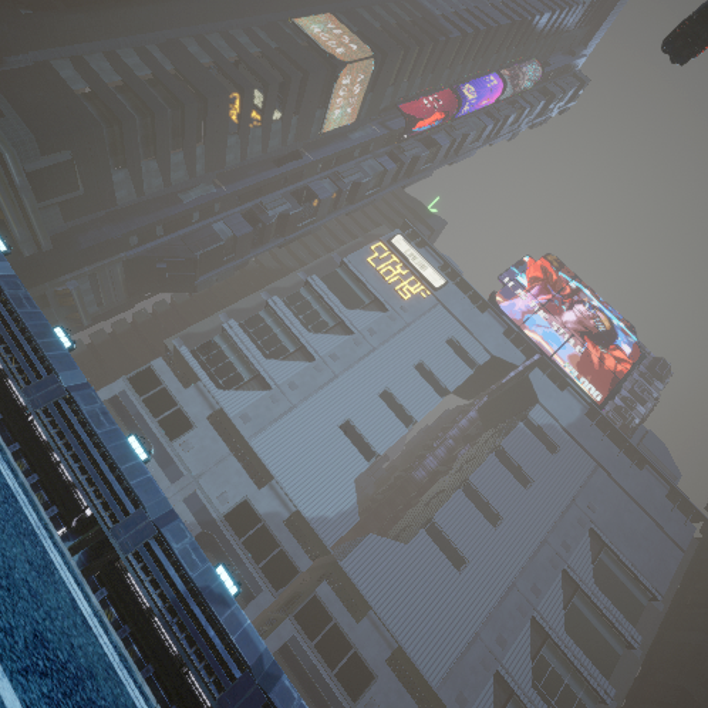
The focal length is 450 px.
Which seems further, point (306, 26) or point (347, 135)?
point (347, 135)

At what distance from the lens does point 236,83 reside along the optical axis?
40825 mm

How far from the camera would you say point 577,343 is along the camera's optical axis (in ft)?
205

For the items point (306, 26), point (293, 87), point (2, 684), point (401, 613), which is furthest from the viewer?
point (306, 26)

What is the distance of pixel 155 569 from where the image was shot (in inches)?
570

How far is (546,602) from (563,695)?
23.3 ft

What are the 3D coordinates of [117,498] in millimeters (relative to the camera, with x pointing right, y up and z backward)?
(-8101, -4889, -15203)

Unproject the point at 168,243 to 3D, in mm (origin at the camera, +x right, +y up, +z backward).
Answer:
(-18919, 11251, -44556)

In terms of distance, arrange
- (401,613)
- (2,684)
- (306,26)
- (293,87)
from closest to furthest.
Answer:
(2,684) < (401,613) < (293,87) < (306,26)

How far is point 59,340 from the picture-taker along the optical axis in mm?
17261

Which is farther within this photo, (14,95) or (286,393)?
(286,393)

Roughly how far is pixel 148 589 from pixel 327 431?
32101 millimetres

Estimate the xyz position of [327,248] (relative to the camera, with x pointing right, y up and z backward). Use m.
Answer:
(-4.72, 18.31, -77.15)

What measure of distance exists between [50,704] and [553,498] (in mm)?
54661

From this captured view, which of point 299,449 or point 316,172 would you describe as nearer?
point 299,449

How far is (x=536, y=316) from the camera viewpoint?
62.6 meters

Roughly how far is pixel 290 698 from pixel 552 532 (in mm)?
41224

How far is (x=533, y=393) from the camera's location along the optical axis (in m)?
56.9

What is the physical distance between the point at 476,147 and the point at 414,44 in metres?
26.4

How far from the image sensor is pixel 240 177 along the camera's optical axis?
47800mm

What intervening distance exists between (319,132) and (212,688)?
54314mm

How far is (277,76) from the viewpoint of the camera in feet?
145

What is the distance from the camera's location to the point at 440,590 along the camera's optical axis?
42.5 metres
